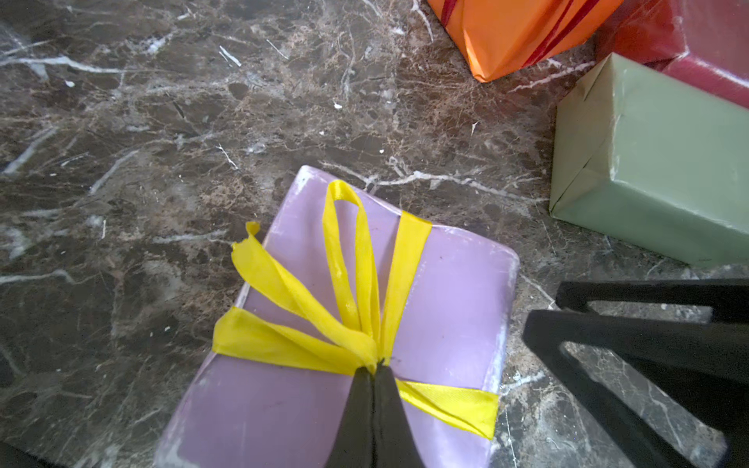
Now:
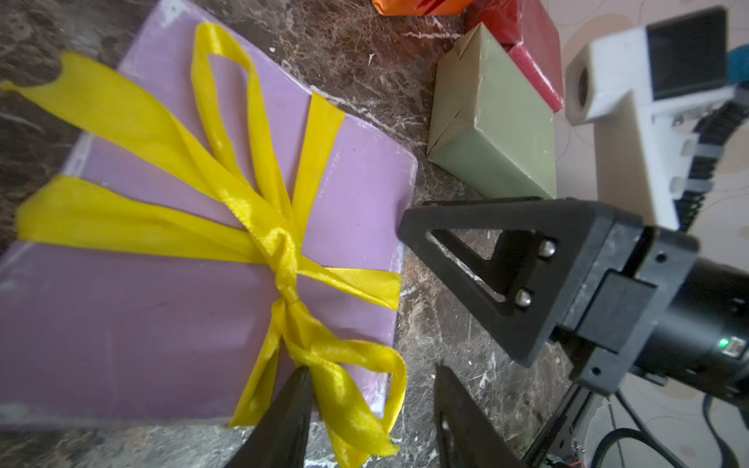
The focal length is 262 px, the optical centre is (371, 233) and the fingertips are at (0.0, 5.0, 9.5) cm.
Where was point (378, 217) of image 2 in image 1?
[471, 326]
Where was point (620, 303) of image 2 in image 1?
out of view
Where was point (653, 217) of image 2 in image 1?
out of view
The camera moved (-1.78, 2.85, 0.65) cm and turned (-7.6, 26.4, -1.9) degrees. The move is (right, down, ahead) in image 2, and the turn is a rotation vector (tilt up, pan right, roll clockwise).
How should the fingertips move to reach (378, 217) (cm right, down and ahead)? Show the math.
Match in image 1: (471, 326)
Lens distortion: small, but non-square pixels can throw off triangulation
Estimated depth ≈ 13.1 cm
Right of the camera = (x - centre x) · depth / focal length = (378 - 371) · 13.1 / 262 = 0.4 cm
Down from the camera = (y - centre y) · depth / focal length = (217 - 233) · 13.1 / 262 = -0.8 cm
Offset = (right, down, depth) - fingertips = (0.4, -0.8, 13.1) - (0.0, 5.0, 9.5) = (0.4, -5.8, 3.6) cm
Between the fingers? no
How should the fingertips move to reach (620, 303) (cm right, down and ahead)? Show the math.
Match in image 1: out of view, so can't triangulate
Estimated depth ≈ 9.6 cm
Right of the camera ≈ 9.1 cm
Down from the camera ≈ 2.4 cm
Offset = (right, down, depth) - fingertips = (9.1, 2.4, 9.6) - (0.0, 5.0, 9.5) = (9.1, -2.6, 0.1) cm
Between the fingers? no
